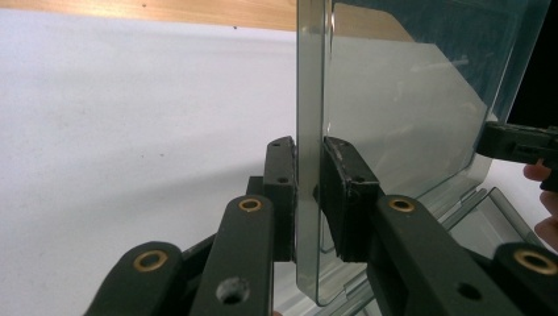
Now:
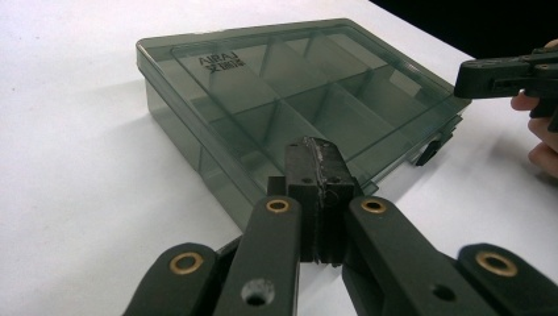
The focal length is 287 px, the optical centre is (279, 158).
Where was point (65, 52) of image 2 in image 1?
[188, 186]
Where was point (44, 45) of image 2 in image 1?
[163, 171]
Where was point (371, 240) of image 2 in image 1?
on the gripper
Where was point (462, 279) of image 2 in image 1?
on the gripper
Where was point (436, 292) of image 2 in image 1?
on the gripper
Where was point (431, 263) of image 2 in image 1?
on the gripper
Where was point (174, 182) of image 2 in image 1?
out of view
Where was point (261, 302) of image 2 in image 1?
on the gripper
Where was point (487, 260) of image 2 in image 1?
on the gripper
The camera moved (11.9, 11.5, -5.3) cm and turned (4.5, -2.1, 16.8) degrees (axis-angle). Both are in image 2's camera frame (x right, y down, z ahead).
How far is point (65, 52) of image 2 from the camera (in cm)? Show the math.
Same point in image 1: (188, 186)
Lens distortion: small
Without the rotation = (188, 186) rotated by (-4.5, 2.1, -16.8) degrees = (213, 232)
Parallax in y = 232 - 52 = 180 px
Pixels from centre = 232 - 158 = 74 px
Depth = (focal length * move down - pixels from centre * move ahead) / parallax = (287 * 11.5 - 74 * (-5.3)) / 180 = (3300.5 - (-392.2)) / 180 = 3692.7 / 180 = 20.5 cm
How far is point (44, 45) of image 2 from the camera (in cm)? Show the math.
Same point in image 1: (163, 171)
Lens distortion: small
Without the rotation = (163, 171) rotated by (-4.5, 2.1, -16.8) degrees = (186, 225)
Parallax in y = 225 - 45 = 180 px
Pixels from centre = 225 - 158 = 67 px
Depth = (focal length * move down - pixels from centre * move ahead) / parallax = (287 * 11.5 - 67 * (-5.3)) / 180 = (3300.5 - (-355.1)) / 180 = 3655.6 / 180 = 20.3 cm
